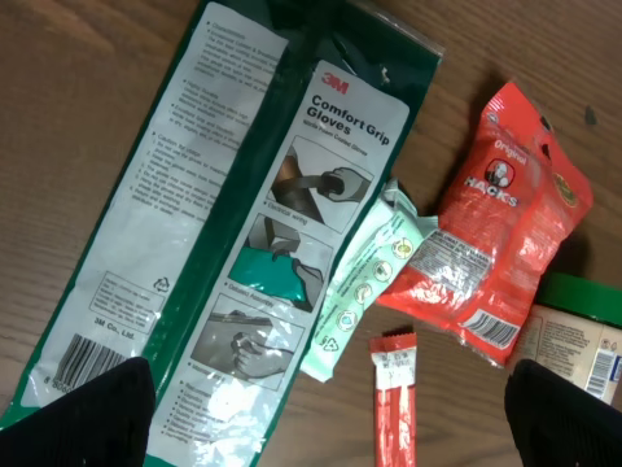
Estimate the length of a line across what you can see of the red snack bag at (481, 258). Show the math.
Real size ≈ 15.3 cm
Edges: (441, 330), (551, 134)
Apparent size = √((551 - 441)² + (330 - 134)²) = 225 px
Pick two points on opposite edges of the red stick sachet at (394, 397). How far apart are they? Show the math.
Real size ≈ 3.0 cm
Edges: (373, 397), (415, 397)
Apparent size = 415 - 373 = 42 px
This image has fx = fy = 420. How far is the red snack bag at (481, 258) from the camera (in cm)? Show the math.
Depth = focal length · real size / apparent size = 420 · 15.3 / 225 = 28.6 cm
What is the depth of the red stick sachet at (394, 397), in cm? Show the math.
Depth = focal length · real size / apparent size = 420 · 3.0 / 42 = 30.0 cm
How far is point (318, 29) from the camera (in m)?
0.239
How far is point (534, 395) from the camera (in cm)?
8.3
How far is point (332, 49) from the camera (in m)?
0.239
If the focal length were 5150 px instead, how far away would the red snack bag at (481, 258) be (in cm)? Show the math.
Depth = focal length · real size / apparent size = 5150 · 15.3 / 225 = 350.2 cm
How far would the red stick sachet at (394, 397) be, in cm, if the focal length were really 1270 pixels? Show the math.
Depth = focal length · real size / apparent size = 1270 · 3.0 / 42 = 90.7 cm
